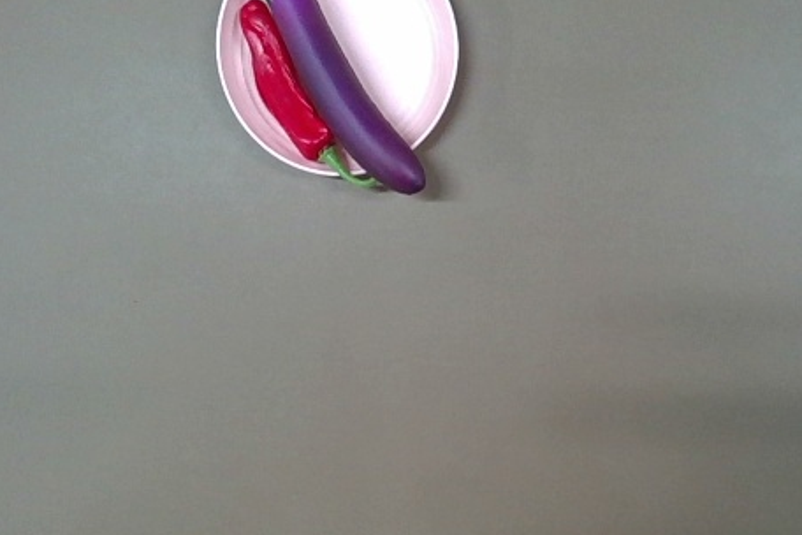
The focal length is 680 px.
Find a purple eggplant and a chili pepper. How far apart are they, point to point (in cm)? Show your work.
Purple eggplant: at (324, 73), depth ≈ 52.0 cm
Chili pepper: at (285, 99), depth ≈ 54.6 cm
Offset across the image ≈ 3.9 cm
Depth offset = 54.6 − 52.0 = 2.6 cm
Distance = √(offset across the image² + depth offset²) = √(3.9² + 2.6²) = 4.7 cm
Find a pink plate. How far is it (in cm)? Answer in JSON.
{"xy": [387, 7], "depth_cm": 55.8}
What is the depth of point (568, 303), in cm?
60.6
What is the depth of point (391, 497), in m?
0.646
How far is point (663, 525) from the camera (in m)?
0.642
